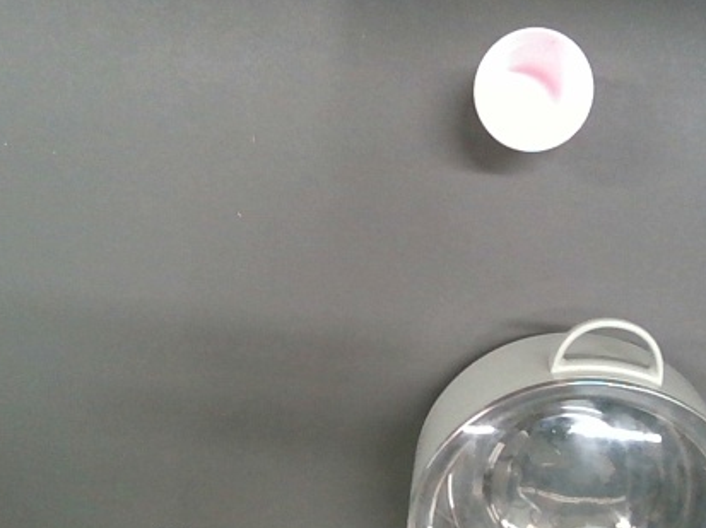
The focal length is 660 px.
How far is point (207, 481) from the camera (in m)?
0.603
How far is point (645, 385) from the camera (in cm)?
42.2
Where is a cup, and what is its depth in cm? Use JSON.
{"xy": [532, 88], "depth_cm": 50.1}
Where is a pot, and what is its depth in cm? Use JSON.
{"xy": [590, 515], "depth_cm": 55.0}
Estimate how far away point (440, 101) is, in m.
0.515
